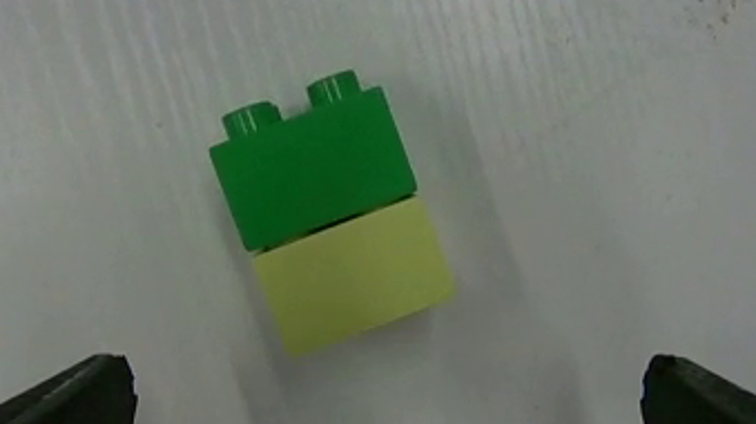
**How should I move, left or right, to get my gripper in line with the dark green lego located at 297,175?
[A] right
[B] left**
[B]

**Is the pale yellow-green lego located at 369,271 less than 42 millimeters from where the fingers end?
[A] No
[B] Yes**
[B]

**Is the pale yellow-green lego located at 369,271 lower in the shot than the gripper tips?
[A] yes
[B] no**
[B]

